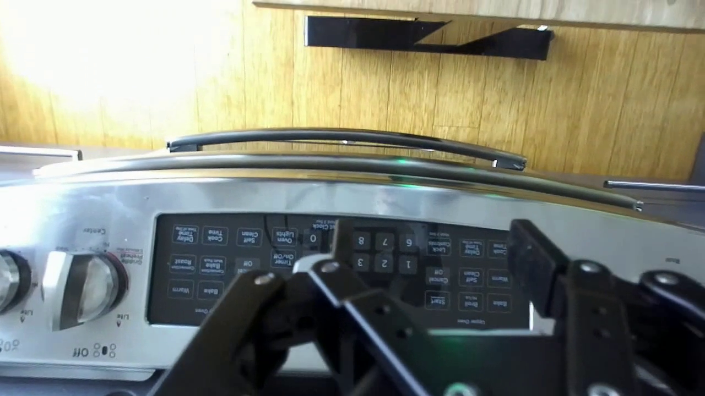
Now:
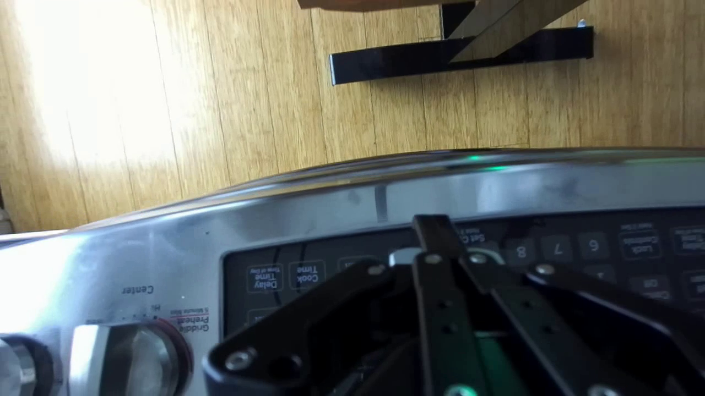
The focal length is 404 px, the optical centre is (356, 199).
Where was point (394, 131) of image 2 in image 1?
[359, 97]
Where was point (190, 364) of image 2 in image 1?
[127, 284]
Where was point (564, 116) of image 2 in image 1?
[514, 108]
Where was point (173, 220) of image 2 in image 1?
[124, 185]
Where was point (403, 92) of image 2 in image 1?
[373, 62]
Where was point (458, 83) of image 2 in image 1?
[425, 61]
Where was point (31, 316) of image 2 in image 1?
[16, 238]
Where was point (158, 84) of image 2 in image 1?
[135, 13]
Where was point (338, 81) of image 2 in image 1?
[310, 44]
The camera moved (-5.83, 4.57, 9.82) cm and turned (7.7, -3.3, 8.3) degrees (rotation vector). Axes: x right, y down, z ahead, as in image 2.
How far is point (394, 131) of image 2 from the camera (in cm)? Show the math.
Match in image 1: (359, 97)
Lens distortion: small
Corrected for the turn = (359, 97) rotated by (-7.7, 3.3, -8.3) degrees = (371, 152)
Parallax in x = 371 - 394 = -23 px
Pixels from centre = 371 - 356 = 15 px
Depth = (focal length × move right - pixels from centre × move ahead) / parallax = (404 × (-5.83) - 15 × 9.82) / (-23) = (-2355.32 - 147.3) / (-23) = -2502.62 / (-23) = 108.8 cm
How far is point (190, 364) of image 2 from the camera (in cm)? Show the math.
Match in image 1: (127, 284)
Lens distortion: small
Corrected for the turn = (127, 284) rotated by (-7.7, 3.3, -8.3) degrees = (166, 371)
Parallax in x = 166 - 190 = -24 px
Pixels from centre = 166 - 356 = -190 px
Depth = (focal length × move right - pixels from centre × move ahead) / parallax = (404 × (-5.83) - (-190) × 9.82) / (-24) = (-2355.32 - (-1865.8)) / (-24) = -489.52 / (-24) = 20.4 cm
